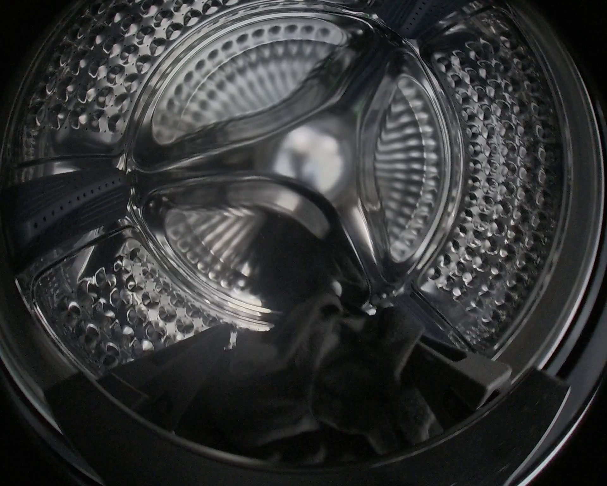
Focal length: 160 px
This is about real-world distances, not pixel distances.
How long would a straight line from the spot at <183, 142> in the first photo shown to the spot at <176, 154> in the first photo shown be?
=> 19mm.
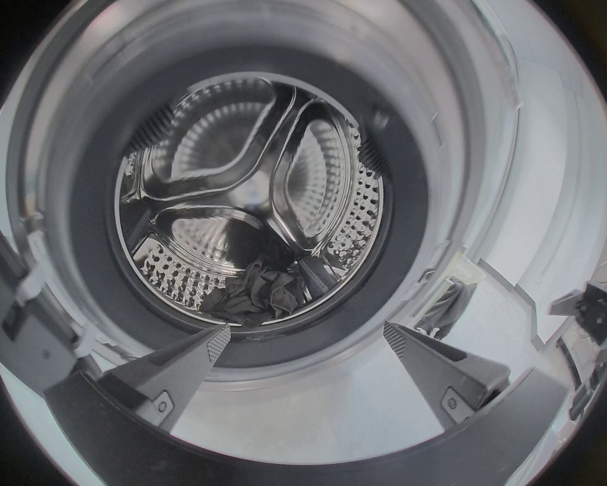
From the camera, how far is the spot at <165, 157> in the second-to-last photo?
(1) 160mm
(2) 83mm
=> (1)
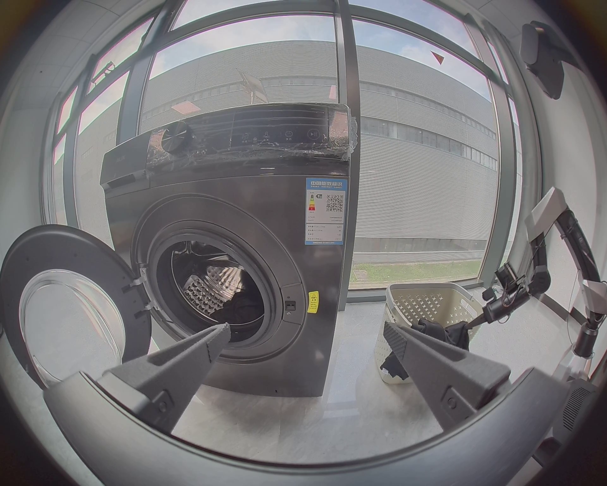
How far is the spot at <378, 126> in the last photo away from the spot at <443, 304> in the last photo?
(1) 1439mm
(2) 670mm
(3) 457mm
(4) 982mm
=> (4)
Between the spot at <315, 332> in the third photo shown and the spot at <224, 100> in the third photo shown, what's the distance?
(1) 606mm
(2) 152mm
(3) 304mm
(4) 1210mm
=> (4)
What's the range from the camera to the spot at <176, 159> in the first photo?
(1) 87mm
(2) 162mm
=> (2)
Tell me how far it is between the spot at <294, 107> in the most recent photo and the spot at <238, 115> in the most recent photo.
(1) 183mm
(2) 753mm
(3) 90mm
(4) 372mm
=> (3)
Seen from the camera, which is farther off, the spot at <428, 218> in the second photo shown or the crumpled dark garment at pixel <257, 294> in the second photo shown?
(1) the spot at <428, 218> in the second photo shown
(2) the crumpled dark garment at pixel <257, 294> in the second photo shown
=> (2)
